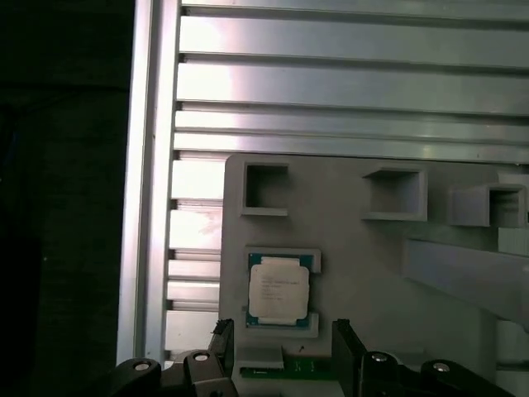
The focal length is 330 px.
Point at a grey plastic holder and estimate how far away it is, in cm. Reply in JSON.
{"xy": [507, 212], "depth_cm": 22.9}
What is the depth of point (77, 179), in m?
1.095
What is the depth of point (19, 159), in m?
1.097
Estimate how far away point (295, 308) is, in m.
0.238
